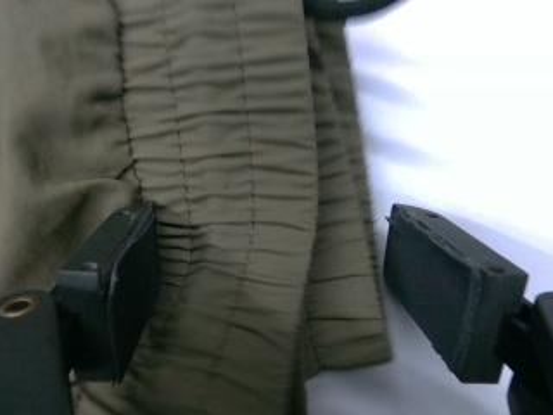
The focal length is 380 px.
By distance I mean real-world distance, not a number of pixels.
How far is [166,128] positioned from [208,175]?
0.071 feet

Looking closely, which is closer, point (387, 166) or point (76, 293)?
point (76, 293)

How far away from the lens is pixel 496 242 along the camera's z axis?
0.405ft

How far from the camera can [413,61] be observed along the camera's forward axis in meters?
0.139

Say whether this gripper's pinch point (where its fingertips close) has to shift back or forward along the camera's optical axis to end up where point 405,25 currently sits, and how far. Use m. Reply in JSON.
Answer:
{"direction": "forward", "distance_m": 0.029}

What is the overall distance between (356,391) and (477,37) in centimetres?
12.5

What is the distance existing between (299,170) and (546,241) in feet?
0.266

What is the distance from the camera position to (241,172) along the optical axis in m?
0.108

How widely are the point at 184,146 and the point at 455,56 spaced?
100mm

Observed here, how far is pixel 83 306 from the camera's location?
0.064 meters

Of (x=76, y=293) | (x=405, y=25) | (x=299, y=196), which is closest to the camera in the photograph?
(x=76, y=293)

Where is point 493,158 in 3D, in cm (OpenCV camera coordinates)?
(7.0, -1.6, 12.9)

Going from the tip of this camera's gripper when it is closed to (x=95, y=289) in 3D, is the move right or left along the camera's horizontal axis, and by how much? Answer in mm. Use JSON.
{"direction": "left", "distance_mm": 30}

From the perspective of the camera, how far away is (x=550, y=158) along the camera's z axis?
0.127 m

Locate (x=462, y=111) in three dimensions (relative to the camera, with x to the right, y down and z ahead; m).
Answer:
(0.062, -0.033, 0.133)

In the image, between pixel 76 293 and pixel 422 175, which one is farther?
pixel 422 175

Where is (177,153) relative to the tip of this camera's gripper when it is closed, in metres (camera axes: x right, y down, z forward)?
(-0.029, -0.025, 0.002)

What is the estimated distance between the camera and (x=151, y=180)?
0.117 meters

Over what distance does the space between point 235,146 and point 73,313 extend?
63 millimetres

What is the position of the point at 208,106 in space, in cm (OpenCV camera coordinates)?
(-2.1, -3.0, 11.0)

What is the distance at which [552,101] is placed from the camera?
0.430 ft

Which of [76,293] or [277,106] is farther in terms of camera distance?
[277,106]

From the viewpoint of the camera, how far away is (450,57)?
0.452 feet

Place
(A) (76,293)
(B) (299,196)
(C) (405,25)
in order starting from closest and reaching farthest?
(A) (76,293)
(B) (299,196)
(C) (405,25)

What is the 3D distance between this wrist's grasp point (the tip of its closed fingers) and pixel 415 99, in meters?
0.072

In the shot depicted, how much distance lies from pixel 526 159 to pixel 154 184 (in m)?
0.120

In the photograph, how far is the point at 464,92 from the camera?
0.135 m
